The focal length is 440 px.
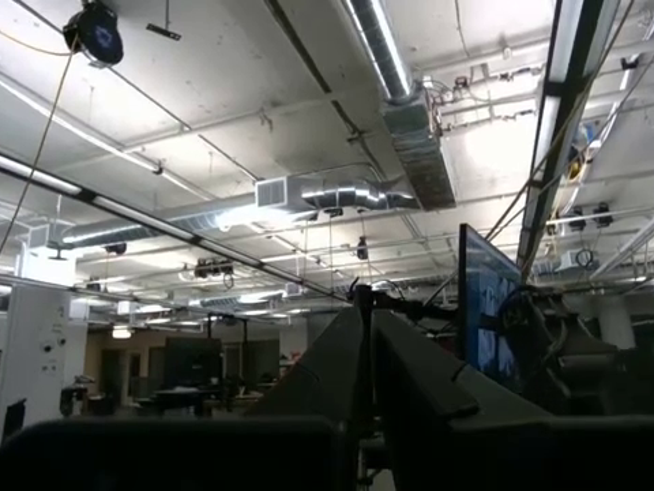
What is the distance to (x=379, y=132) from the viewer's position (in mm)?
3127

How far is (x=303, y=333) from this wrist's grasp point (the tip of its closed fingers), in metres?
4.662

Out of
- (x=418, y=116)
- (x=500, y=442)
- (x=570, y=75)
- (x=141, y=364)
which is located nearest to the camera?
(x=500, y=442)

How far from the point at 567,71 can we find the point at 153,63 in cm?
208.5

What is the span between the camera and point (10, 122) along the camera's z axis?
9.271ft

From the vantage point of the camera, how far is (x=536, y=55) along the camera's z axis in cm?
242.1

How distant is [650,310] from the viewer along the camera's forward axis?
14.014 ft

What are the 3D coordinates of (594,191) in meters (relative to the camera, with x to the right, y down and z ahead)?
(2.327, -0.467, 3.817)

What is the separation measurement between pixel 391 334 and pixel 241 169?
11.578 feet

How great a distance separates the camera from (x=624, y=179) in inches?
142.59

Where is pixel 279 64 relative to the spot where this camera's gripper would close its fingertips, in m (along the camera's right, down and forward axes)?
(-0.278, -1.045, 2.401)

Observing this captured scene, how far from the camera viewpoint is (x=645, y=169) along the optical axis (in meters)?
3.504

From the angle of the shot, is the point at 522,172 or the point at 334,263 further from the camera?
the point at 334,263

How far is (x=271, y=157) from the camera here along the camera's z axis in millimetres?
3355

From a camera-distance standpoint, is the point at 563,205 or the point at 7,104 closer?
the point at 7,104

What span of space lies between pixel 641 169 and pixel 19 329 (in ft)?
17.844

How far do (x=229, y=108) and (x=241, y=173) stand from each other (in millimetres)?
792

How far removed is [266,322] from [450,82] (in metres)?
3.133

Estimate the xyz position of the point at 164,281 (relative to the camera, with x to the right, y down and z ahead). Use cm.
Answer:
(-183.9, 40.8, 496.4)

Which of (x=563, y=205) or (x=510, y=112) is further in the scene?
(x=563, y=205)

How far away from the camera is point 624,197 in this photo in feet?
12.747

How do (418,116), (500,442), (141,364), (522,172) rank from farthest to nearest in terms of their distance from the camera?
(141,364), (522,172), (418,116), (500,442)

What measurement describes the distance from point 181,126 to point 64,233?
2.022m

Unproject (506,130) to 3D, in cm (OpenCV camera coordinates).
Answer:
(122.6, -78.8, 302.0)

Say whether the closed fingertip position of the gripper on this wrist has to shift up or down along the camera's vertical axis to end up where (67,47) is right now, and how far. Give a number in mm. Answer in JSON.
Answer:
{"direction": "up", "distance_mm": 966}

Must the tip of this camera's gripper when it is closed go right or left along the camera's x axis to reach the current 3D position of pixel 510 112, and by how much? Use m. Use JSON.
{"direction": "right", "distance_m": 1.155}

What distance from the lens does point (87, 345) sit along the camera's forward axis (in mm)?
4653
